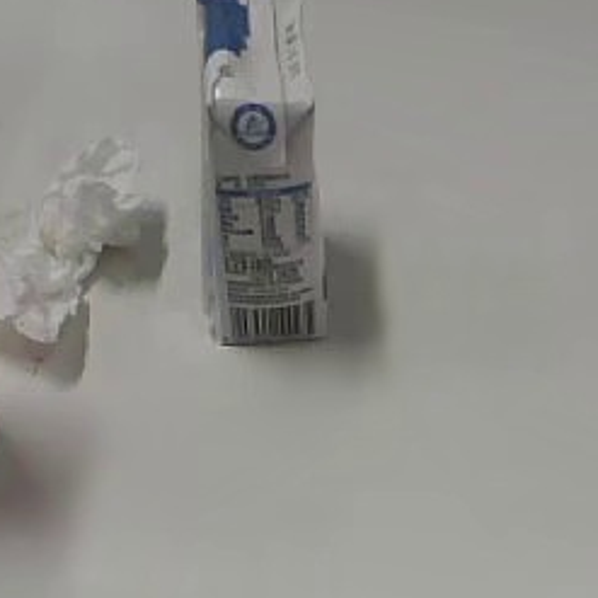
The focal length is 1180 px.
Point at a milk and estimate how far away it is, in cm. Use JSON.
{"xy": [265, 255], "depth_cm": 39.6}
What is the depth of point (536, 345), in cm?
43.3
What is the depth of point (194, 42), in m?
0.546
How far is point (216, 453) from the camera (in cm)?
39.8
